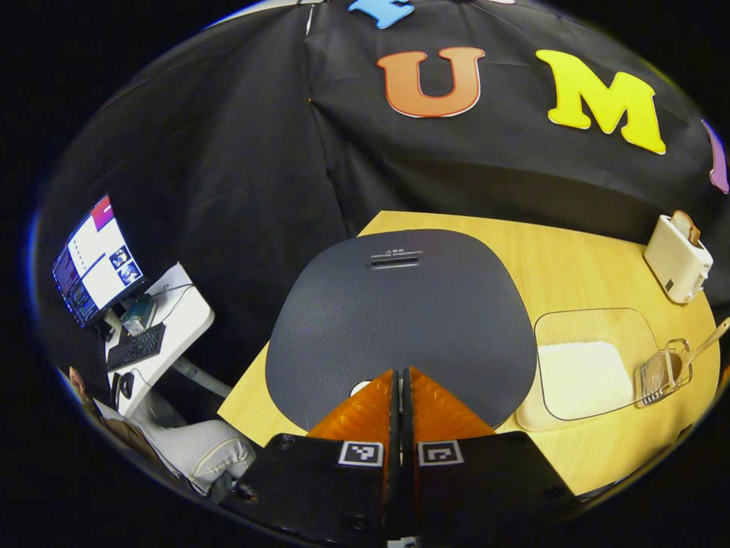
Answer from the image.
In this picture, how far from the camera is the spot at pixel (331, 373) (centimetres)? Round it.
I'd say 16cm.
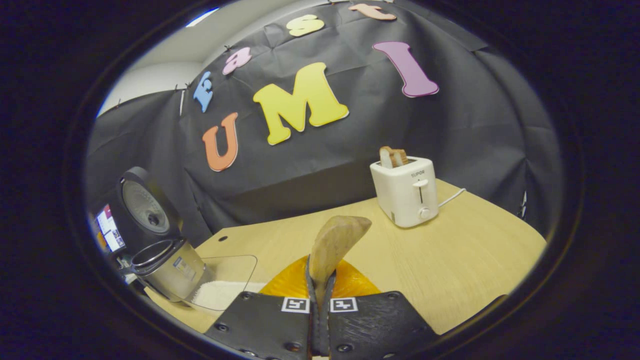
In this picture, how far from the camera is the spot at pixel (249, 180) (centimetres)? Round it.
I'd say 73cm.
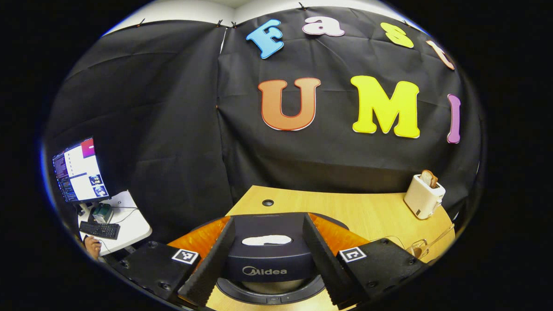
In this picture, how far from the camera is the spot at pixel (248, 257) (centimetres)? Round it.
I'd say 9cm.
